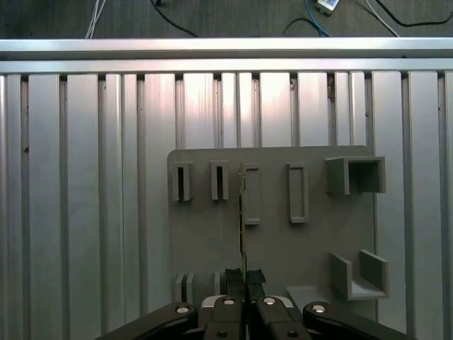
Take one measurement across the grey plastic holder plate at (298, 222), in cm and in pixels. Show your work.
Actual size ≈ 20.7 cm
Opposite edges: (170, 226), (374, 222)
Size in pixels = √((374 − 170)² + (226 − 222)²) = 204 px
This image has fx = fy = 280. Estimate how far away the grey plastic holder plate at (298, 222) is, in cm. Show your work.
Distance = focal length × actual size / size in pixels = 280 × 20.7 / 204 = 28.4 cm
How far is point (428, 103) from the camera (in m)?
0.295
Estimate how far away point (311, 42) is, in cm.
29.1
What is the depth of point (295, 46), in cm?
29.0
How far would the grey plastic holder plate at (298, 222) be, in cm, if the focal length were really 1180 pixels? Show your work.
Distance = focal length × actual size / size in pixels = 1180 × 20.7 / 204 = 119.7 cm
